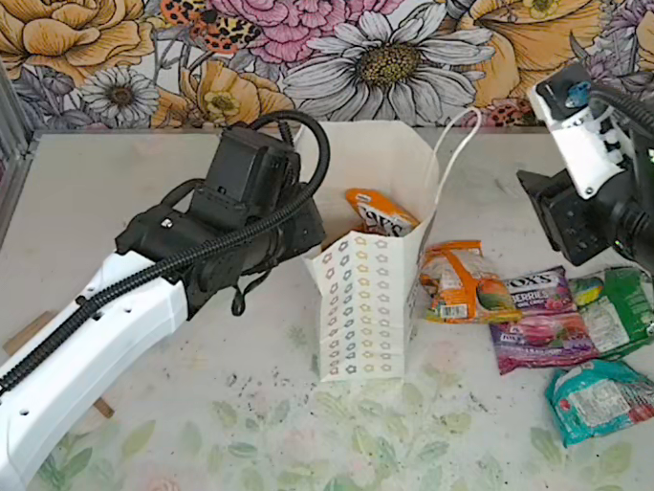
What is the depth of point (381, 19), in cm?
110.7
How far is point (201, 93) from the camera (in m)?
1.218
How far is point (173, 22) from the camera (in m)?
1.107
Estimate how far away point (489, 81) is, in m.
1.191
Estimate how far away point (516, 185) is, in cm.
117.7
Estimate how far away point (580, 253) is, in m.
0.558
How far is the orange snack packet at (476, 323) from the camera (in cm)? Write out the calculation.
Real span ≈ 12.1 cm
Opposite edges: (432, 326), (520, 320)
Span in the image = √((520 − 432)² + (326 − 320)²) = 88 px
Focal length ≈ 730 px
Distance = focal length × real span / span in the image = 730 × 12.1 / 88 = 100.4 cm
